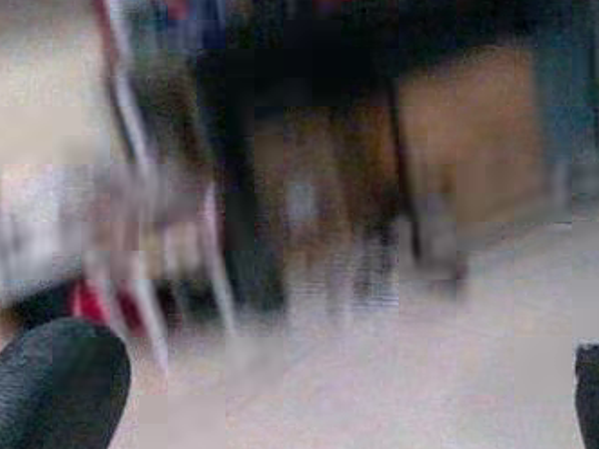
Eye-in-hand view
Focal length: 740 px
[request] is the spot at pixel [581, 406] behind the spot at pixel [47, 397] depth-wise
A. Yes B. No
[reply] A
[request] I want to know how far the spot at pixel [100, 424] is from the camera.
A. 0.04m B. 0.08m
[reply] B
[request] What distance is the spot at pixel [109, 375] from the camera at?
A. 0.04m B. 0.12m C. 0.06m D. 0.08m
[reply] D
